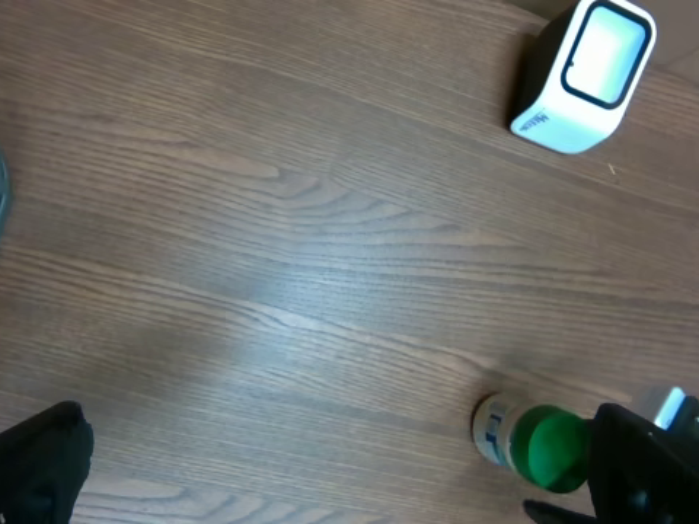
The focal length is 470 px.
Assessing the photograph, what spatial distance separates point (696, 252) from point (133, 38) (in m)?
0.638

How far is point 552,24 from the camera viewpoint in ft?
1.575

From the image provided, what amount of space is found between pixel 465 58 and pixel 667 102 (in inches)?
10.42

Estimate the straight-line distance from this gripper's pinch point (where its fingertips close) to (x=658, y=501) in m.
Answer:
0.057

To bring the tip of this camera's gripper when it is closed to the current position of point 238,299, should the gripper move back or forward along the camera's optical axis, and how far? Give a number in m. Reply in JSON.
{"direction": "forward", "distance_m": 0.311}

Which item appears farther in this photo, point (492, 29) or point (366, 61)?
point (492, 29)

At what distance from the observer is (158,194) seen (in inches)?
15.47

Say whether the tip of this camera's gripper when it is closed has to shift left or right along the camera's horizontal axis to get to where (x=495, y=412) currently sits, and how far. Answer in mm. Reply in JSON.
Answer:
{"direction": "right", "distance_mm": 139}

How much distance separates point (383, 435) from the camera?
0.435 metres

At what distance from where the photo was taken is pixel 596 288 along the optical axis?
51.9 centimetres

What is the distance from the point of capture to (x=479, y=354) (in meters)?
0.471

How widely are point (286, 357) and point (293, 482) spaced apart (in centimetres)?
10.8

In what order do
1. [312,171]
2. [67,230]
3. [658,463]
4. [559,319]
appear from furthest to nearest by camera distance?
[559,319]
[312,171]
[67,230]
[658,463]

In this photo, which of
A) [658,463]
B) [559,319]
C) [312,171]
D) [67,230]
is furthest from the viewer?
[559,319]

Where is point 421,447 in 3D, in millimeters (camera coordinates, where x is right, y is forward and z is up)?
(67, 445, -174)

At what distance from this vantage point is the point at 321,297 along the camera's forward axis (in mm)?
428

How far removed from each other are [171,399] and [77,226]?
0.161m

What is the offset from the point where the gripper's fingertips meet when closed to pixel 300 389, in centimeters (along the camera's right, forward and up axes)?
(-3.7, 32.0, -7.8)

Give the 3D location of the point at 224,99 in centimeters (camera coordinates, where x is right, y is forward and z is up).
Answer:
(-11.2, 41.7, 14.5)

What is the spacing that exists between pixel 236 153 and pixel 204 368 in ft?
0.622

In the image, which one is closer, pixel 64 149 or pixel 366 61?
pixel 64 149

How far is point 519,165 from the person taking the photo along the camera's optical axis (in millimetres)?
503

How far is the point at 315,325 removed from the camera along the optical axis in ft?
1.391

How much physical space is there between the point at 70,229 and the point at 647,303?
584 millimetres

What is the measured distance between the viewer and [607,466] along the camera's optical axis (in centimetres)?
7.7

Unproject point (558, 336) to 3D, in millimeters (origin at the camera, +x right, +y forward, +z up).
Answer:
(215, 500, -78)

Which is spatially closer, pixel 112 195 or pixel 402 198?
pixel 112 195
